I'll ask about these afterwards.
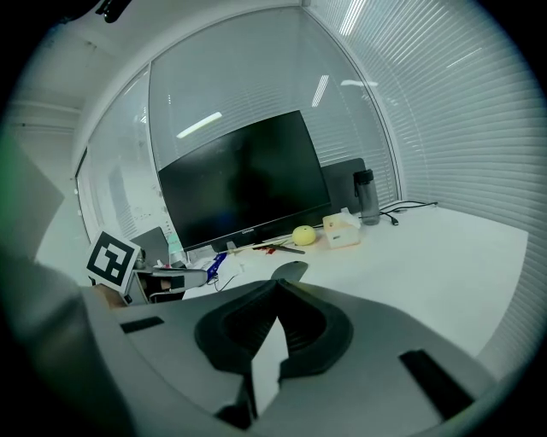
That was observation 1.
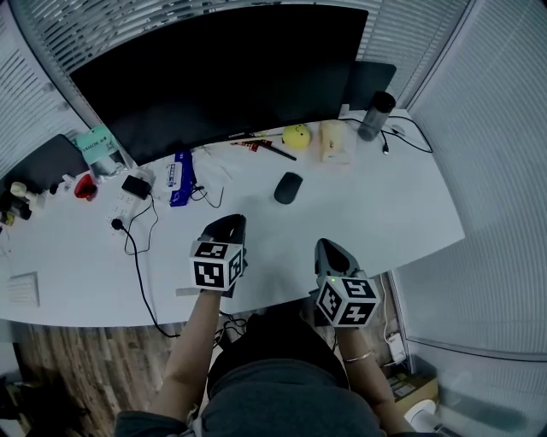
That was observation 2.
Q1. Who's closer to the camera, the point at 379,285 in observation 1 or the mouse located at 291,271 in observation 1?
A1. point at 379,285 in observation 1

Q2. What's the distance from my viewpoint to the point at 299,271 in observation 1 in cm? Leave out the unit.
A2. 31

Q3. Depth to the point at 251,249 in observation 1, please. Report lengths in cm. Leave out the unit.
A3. 51

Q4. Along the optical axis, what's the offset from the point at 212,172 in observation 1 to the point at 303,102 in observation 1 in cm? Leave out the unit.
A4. 7

